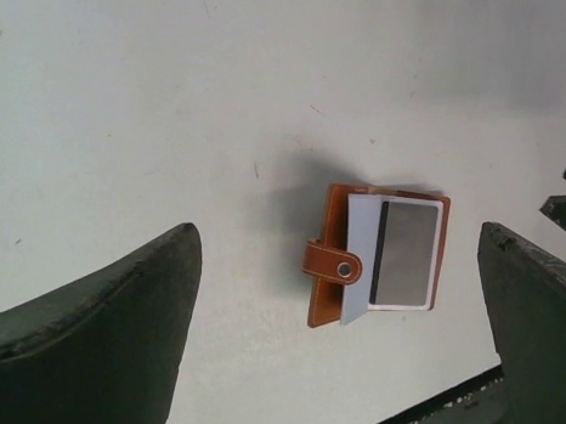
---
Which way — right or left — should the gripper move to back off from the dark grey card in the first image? left
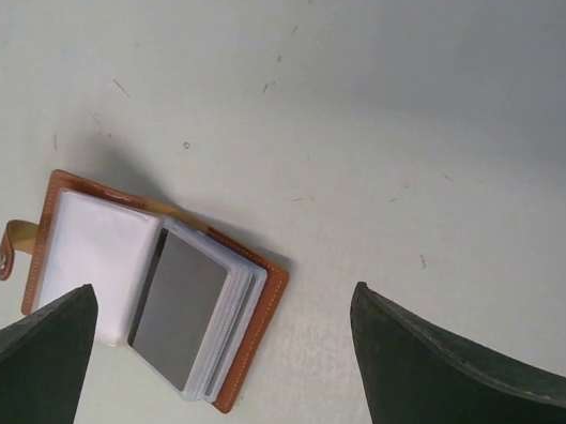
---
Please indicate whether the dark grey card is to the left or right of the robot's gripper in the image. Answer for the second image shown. left
